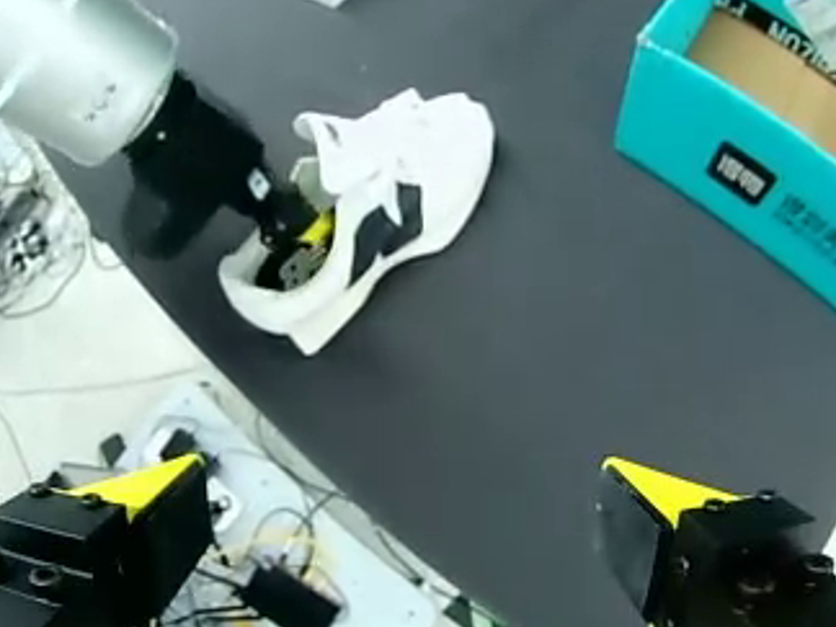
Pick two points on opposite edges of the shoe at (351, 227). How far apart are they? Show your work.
Physical size ~ 24.1 cm
Edges: (293, 338), (420, 98)
Size in the image = sqrt((420 - 293)**2 + (338 - 98)**2) = 272 px
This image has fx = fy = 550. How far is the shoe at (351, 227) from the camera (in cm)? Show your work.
Distance from the camera = focal length * physical size / size in the image = 550 * 24.1 / 272 = 48.7 cm
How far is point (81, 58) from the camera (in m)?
0.219
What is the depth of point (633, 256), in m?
0.471
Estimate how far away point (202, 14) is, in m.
0.706
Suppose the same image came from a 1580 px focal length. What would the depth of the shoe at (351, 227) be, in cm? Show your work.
Distance from the camera = focal length * physical size / size in the image = 1580 * 24.1 / 272 = 140.0 cm
